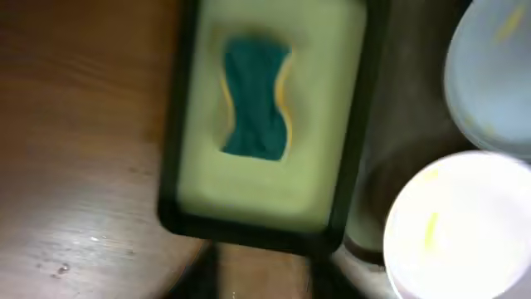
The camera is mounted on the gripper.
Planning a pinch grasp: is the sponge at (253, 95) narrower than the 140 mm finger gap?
Yes
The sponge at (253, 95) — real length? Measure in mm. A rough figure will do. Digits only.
113
